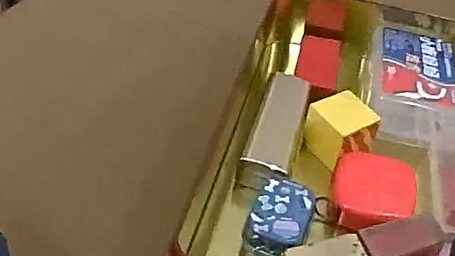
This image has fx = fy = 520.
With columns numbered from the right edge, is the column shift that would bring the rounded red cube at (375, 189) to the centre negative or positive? positive
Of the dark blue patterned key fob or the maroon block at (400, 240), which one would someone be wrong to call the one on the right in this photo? the dark blue patterned key fob
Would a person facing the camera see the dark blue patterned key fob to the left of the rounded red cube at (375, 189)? no
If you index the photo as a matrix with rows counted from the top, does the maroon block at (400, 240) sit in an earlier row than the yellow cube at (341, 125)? no
